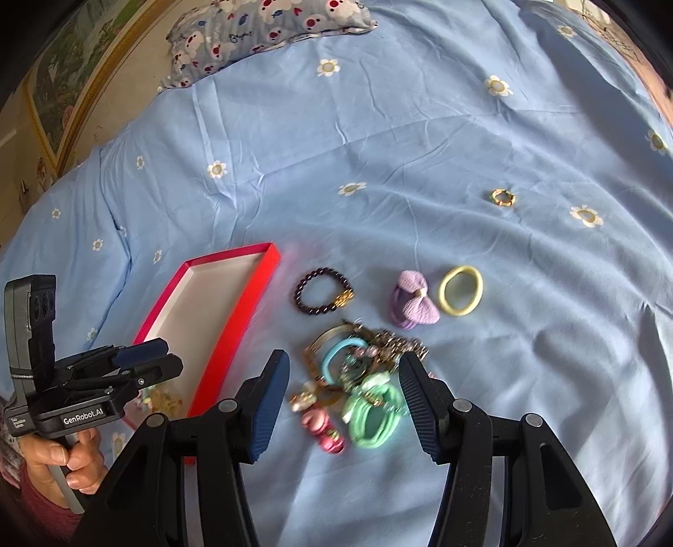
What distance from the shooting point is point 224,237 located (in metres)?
0.491

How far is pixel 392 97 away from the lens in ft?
1.194

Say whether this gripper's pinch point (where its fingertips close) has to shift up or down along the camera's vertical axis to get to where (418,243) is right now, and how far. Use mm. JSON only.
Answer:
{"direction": "up", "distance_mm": 81}

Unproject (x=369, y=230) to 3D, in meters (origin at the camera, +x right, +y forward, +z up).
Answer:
(0.031, 0.284, 0.066)

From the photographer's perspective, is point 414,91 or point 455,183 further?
point 414,91

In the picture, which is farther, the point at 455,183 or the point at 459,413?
the point at 455,183

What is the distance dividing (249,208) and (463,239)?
42.7cm

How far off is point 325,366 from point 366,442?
0.199 ft

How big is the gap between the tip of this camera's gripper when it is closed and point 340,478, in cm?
8.3

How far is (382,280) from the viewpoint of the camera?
240 mm

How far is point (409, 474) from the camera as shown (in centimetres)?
12.0

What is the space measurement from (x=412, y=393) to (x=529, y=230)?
0.203m

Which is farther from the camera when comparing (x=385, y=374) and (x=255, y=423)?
(x=385, y=374)

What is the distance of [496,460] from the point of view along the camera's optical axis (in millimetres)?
103

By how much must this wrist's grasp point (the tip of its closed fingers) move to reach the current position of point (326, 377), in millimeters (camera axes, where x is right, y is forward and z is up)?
(-12, 47, -26)

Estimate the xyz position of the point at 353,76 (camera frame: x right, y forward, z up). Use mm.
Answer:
(22, 373, 407)

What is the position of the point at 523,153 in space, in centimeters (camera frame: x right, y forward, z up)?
(27.1, 27.5, 20.1)

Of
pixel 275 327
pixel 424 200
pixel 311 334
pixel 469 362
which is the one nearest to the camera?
pixel 469 362

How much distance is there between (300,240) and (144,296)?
461mm

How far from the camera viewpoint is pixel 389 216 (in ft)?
0.973

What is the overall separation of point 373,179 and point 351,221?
0.106m

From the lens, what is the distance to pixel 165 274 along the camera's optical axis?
0.503 meters

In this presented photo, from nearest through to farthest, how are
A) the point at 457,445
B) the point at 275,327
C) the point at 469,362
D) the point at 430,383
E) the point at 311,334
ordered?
the point at 457,445
the point at 430,383
the point at 469,362
the point at 311,334
the point at 275,327

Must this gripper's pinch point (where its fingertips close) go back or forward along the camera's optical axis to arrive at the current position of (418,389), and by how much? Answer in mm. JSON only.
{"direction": "back", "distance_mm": 40}

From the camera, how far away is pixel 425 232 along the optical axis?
0.255 metres

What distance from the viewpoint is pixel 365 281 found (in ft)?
0.814

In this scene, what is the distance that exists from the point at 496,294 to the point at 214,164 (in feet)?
1.904
